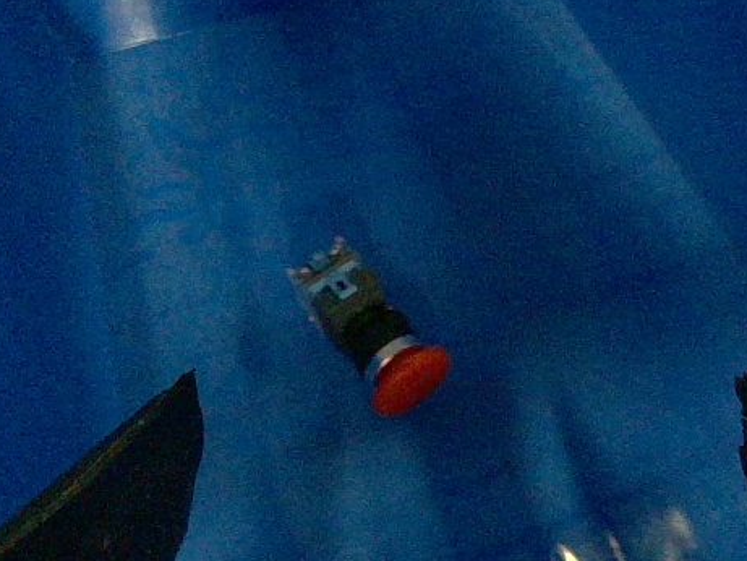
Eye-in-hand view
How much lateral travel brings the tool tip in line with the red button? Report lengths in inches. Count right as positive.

-0.2

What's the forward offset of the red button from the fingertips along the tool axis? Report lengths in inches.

4.9

